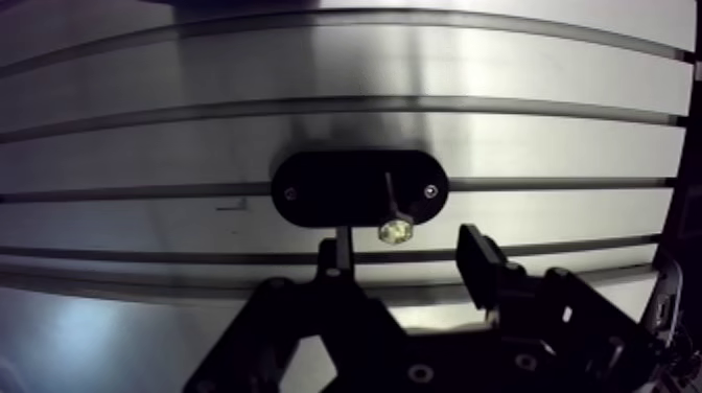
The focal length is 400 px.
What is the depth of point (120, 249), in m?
0.262
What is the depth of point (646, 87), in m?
0.208
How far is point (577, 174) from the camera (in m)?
0.234
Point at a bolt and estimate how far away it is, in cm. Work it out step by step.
Position in the image: (396, 231)
Opposite edges: (379, 230), (413, 230)
Apparent size = 413 − 379 = 34 px
Physical size ≈ 1.7 cm
Depth = focal length × physical size ÷ apparent size = 400 × 1.7 ÷ 34 = 20.0 cm
